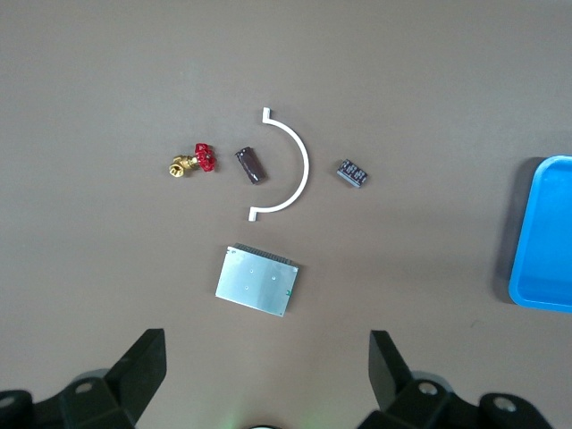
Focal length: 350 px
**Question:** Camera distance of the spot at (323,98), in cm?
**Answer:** 59.9 cm

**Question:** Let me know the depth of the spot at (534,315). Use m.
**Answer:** 0.633 m

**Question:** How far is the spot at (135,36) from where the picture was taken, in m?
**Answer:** 0.605 m

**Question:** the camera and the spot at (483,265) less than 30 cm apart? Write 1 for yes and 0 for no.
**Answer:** 0

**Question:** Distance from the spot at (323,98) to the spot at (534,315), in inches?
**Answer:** 21.7 in

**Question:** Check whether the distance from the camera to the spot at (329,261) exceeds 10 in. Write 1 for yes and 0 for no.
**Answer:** 1

